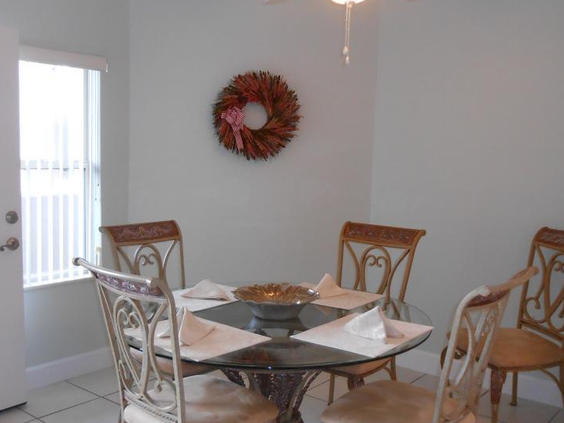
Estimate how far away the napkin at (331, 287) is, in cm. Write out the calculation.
Edges: (325, 273), (342, 294)
True size ≈ 13.0 cm
Apparent size = sqrt((342 - 325)^2 + (294 - 273)^2) = 27 px
Focal length ≈ 610 px
Distance = focal length * true size / apparent size = 610 * 13.0 / 27 = 293.7 cm
